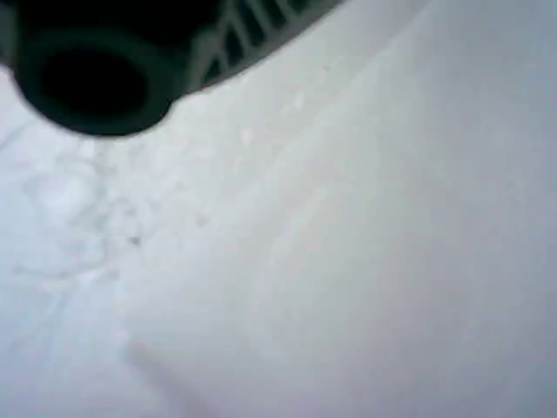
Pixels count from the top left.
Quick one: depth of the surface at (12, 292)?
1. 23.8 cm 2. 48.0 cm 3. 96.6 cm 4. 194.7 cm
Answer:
1. 23.8 cm
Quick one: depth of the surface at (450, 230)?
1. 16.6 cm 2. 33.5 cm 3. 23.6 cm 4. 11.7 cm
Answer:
3. 23.6 cm
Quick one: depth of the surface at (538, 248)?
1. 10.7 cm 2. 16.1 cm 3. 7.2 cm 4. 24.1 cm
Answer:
4. 24.1 cm
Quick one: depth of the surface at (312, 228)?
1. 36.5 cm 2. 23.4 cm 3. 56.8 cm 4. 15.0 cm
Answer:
2. 23.4 cm
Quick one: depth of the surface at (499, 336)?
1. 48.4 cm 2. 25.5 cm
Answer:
2. 25.5 cm
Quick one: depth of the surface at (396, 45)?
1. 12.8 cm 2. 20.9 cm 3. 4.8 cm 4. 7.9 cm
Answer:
2. 20.9 cm
